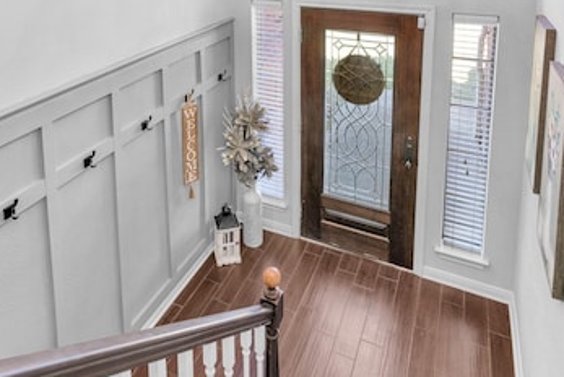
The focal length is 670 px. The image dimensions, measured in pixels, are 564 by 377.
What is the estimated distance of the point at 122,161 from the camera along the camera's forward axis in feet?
13.8

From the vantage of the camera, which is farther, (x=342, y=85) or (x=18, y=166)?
(x=342, y=85)

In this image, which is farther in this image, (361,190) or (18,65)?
(361,190)

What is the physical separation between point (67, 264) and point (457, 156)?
2965 millimetres

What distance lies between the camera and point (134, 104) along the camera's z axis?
425 centimetres

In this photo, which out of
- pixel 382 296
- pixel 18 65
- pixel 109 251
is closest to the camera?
pixel 18 65

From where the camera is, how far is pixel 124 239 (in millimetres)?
4318

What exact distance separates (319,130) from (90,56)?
234 cm

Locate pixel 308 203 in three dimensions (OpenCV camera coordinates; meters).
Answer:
(0.22, 0.13, 5.88)

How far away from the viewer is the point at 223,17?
5.41 m

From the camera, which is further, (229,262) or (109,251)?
(229,262)

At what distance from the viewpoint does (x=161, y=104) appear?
4.57 metres

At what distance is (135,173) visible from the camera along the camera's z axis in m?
4.40

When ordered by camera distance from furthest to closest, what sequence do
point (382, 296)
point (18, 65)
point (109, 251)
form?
point (382, 296), point (109, 251), point (18, 65)

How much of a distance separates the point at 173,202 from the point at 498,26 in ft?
8.64

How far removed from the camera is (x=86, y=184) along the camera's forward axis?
3.87 metres

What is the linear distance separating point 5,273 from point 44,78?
3.28ft

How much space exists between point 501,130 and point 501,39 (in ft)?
2.12

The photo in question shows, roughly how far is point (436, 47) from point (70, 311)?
3118 mm

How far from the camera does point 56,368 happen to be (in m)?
1.25

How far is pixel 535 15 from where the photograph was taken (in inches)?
174

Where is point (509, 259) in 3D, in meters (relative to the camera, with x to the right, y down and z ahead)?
(1.72, 0.53, 5.13)

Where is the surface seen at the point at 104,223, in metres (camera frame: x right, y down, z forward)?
(-1.09, 0.21, 4.09)
